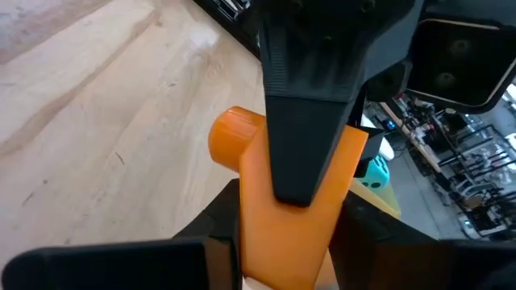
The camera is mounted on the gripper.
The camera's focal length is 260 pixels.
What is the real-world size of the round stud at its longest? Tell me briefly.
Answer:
Around 24mm long.
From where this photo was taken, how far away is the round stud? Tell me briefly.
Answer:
Roughly 99mm from the viewpoint.
